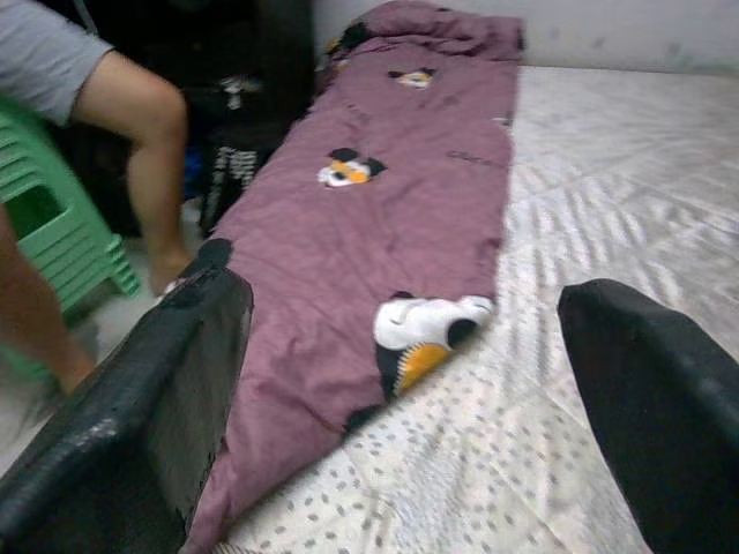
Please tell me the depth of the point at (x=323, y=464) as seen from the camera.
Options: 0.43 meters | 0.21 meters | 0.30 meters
0.43 meters
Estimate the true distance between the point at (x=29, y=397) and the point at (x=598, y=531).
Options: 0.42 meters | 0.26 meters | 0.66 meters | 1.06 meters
1.06 meters
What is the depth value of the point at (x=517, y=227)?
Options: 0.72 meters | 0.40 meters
0.72 meters
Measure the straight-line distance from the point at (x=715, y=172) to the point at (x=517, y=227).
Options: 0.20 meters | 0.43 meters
0.43 meters
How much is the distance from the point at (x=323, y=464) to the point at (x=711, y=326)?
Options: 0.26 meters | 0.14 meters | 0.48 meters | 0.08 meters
0.48 meters
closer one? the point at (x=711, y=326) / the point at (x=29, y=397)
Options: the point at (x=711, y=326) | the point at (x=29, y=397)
the point at (x=711, y=326)
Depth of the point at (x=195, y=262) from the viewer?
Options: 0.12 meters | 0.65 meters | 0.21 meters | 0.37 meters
0.65 meters
